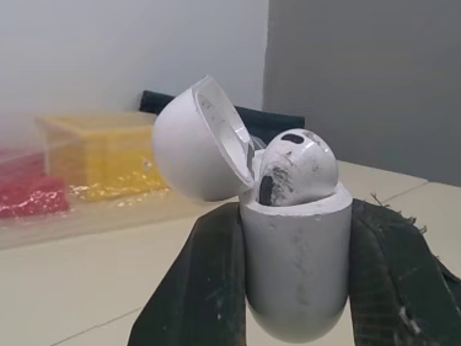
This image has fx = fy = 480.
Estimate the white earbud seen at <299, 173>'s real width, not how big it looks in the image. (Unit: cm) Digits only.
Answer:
1.4
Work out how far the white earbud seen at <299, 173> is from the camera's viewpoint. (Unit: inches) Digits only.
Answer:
3.2
